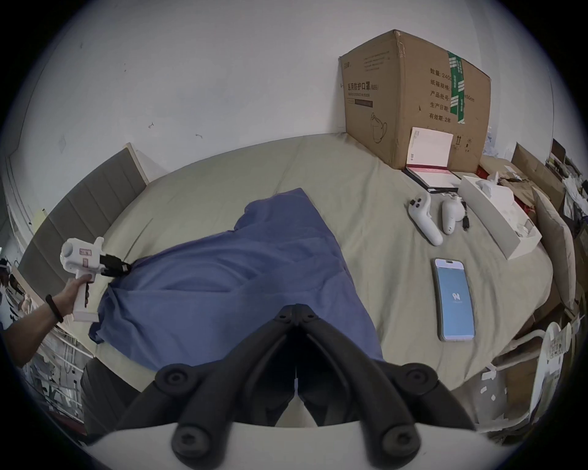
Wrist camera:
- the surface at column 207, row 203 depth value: 51cm
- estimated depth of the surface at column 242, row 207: 45cm
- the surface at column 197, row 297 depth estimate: 25cm
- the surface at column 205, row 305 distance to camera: 24cm
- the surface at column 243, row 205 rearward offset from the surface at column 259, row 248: 14cm
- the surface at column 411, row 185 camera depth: 43cm
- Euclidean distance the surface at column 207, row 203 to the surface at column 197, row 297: 35cm
